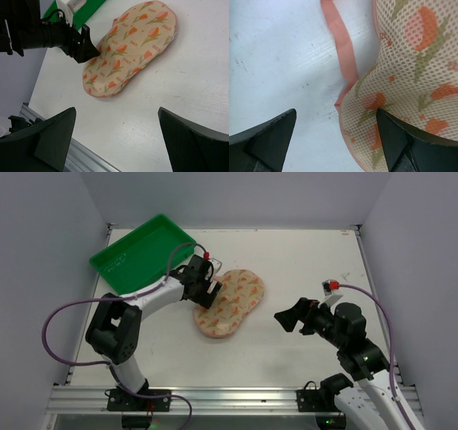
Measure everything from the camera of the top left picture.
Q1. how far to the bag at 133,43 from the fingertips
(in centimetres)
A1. 23.9cm.

